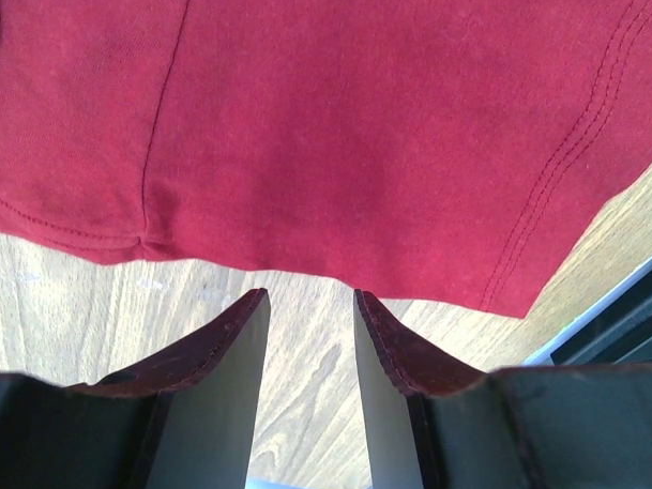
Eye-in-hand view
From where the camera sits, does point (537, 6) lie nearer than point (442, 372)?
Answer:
no
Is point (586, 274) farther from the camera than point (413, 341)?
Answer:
yes
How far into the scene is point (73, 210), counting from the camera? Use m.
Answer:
0.170 metres
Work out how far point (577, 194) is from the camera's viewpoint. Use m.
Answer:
0.160 metres
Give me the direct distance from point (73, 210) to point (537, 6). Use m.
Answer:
0.181 metres
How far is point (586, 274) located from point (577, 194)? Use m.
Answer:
0.048 metres
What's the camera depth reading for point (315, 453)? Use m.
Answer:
0.305 metres
